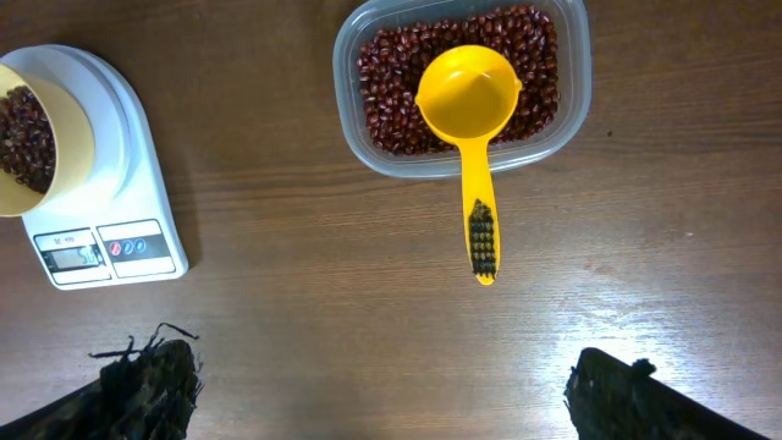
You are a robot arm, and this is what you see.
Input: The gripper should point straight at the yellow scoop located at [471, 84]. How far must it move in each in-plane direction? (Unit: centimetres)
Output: 5.6 cm to the right, 4.2 cm up.
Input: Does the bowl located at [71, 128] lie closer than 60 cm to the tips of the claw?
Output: Yep.
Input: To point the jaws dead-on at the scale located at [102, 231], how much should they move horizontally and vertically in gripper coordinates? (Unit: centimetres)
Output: 27.5 cm to the left, 9.5 cm down.
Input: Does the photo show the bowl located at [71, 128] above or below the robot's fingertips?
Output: Above.
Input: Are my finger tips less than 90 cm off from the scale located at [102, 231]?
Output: Yep.
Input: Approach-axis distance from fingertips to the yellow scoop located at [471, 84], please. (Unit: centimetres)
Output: 21.4 cm.
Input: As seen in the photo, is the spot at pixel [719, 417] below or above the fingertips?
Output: Below.
